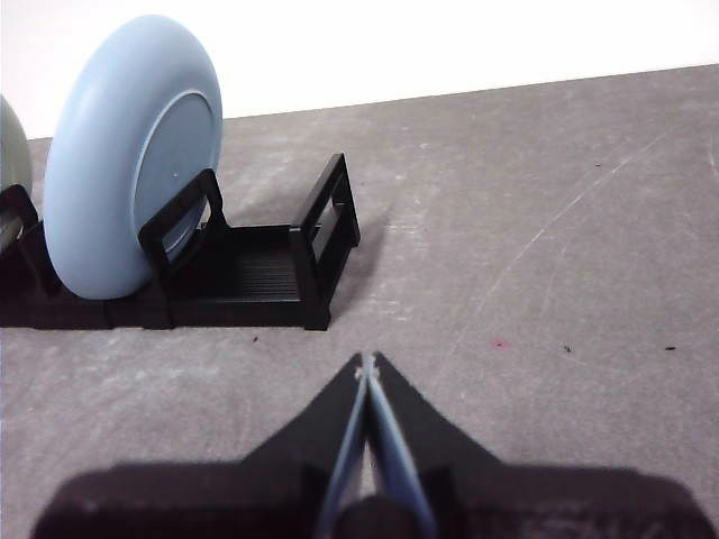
[request] What's the depth of the blue plate at x=129, y=163 in this frame, in centimeters?
[reply] 29.2
[request] What's the depth of the spot at pixel x=513, y=308 in this frame, in centimeters?
[reply] 32.6
[request] What's the depth of the spot at pixel x=381, y=320 in this frame, in centimeters?
[reply] 33.8
[request] What's the depth of the spot at pixel x=152, y=353 in this frame, in centimeters?
[reply] 34.8
[request] What's the depth of the spot at pixel x=491, y=414 in this frame, in centimeters?
[reply] 26.0
